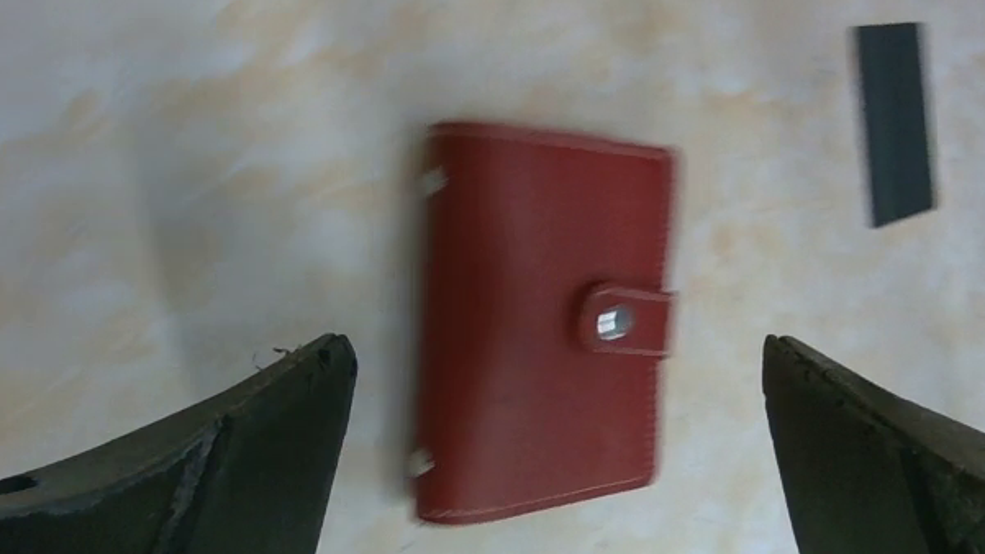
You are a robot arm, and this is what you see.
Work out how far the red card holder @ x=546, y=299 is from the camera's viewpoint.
It's about 190 millimeters away.
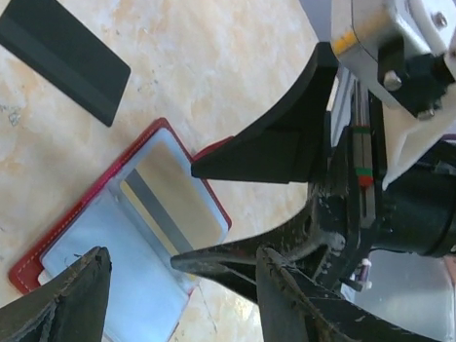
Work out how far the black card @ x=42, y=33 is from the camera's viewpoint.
It's about 245 millimeters away.
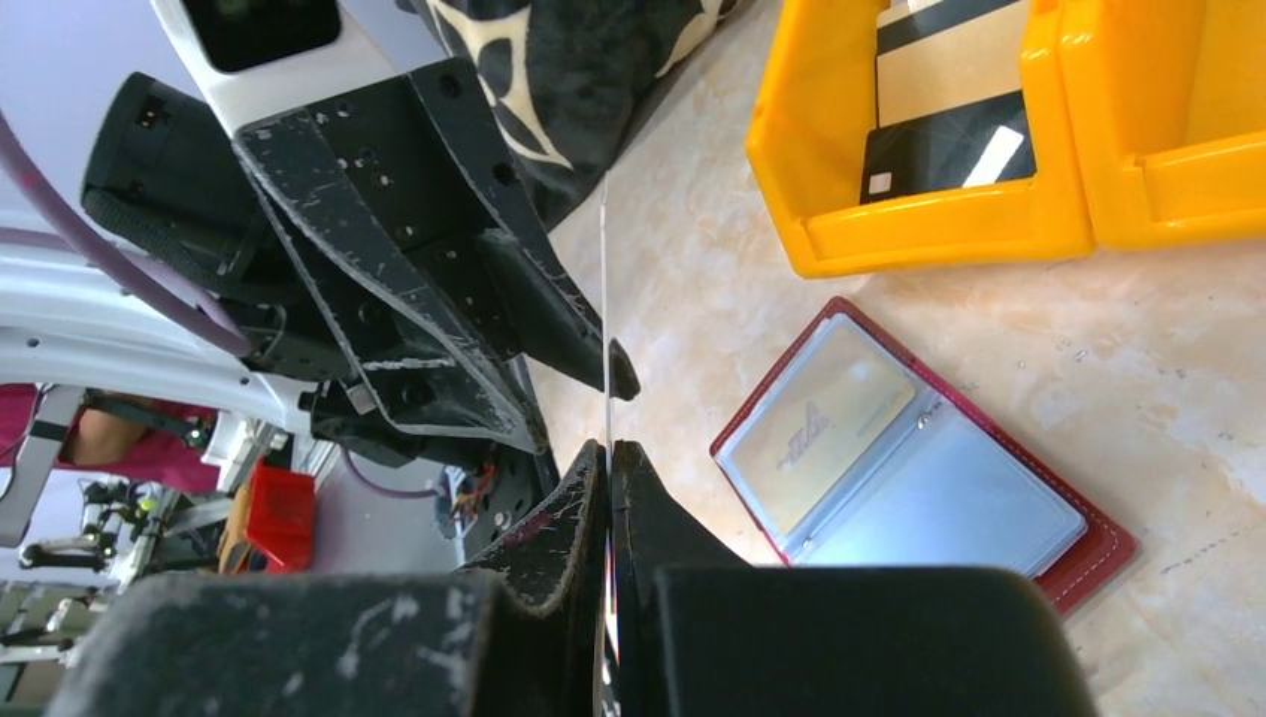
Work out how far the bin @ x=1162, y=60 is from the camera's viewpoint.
It's about 203 millimeters away.
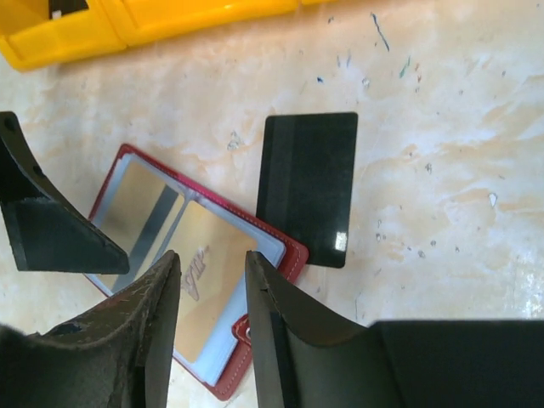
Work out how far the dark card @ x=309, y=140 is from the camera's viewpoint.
It's about 209 millimeters away.
